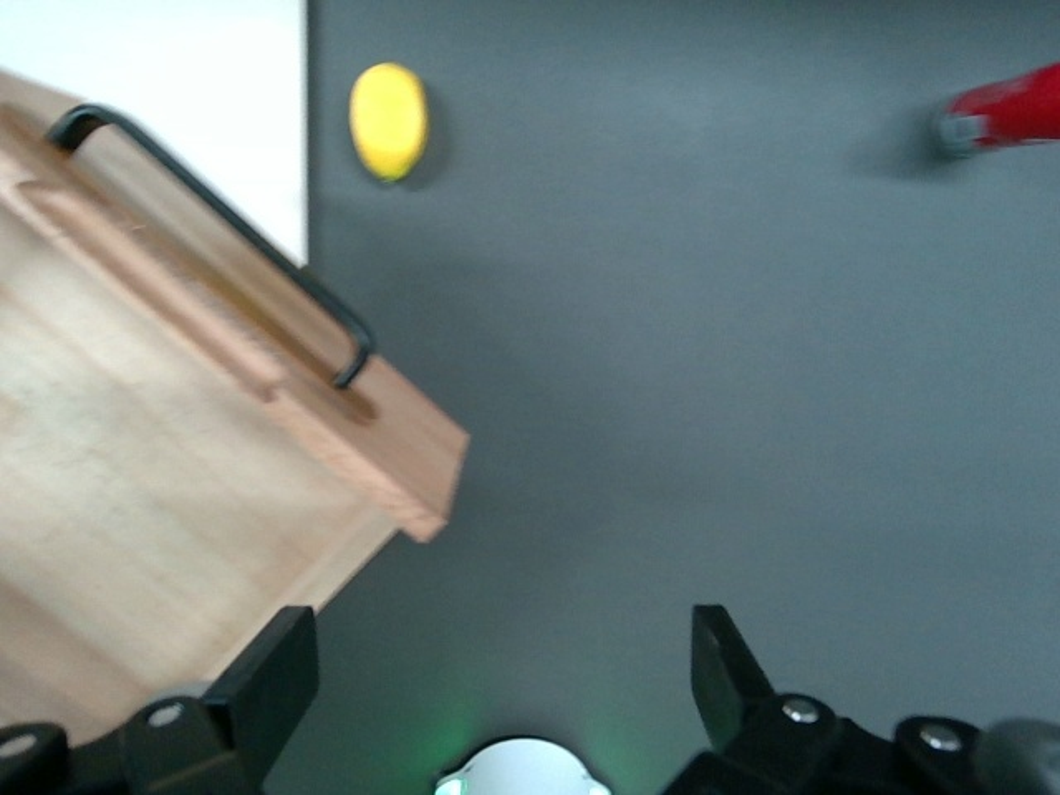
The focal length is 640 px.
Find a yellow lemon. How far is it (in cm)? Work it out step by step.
Pixel: (388, 98)
Edges: (389, 63), (389, 181)
Apparent size = 181 - 63 = 118 px
Actual size ≈ 8.6 cm
Depth = focal length · actual size / apparent size = 640 · 8.6 / 118 = 46.6 cm
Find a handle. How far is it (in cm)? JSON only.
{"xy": [83, 120], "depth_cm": 26.1}
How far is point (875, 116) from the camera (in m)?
0.53
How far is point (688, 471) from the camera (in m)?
0.61
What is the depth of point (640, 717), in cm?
68.3
